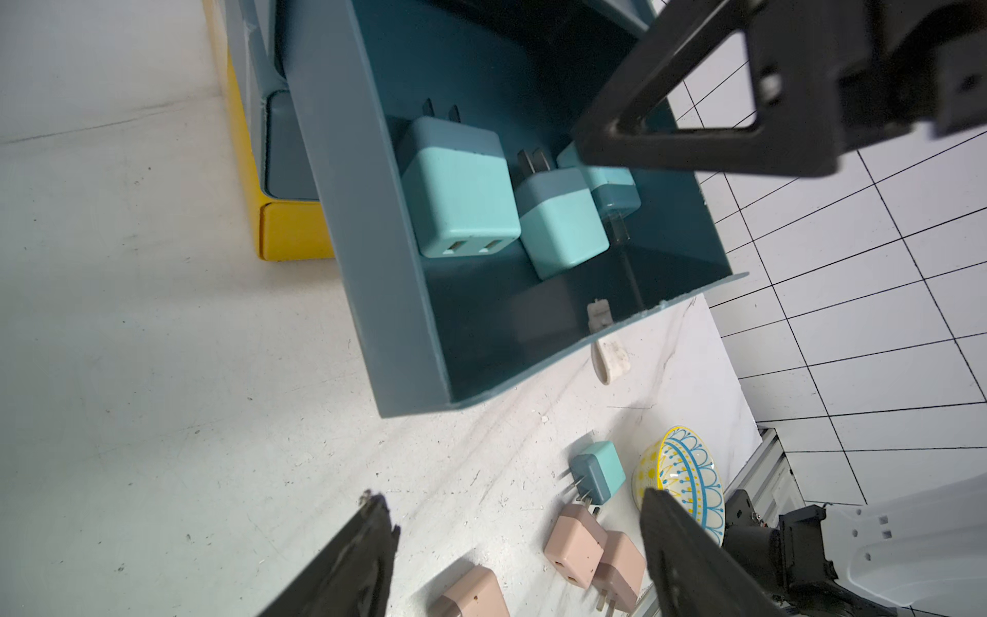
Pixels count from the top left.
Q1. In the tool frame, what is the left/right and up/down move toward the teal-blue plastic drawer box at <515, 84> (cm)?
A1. 0.5 cm to the right, then 10.6 cm up

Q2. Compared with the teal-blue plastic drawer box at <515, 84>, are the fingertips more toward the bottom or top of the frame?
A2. bottom

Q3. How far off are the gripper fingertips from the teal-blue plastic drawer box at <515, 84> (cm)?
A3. 20.0 cm

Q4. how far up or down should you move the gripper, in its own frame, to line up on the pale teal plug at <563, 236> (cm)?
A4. 4.3 cm up

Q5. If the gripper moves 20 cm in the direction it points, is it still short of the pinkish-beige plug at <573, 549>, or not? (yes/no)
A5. no

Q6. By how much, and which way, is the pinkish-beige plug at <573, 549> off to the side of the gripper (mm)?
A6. 56 mm to the right

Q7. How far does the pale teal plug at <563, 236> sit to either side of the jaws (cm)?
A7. 2.6 cm to the right

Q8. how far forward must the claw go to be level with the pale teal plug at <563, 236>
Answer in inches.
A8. 3.8 in

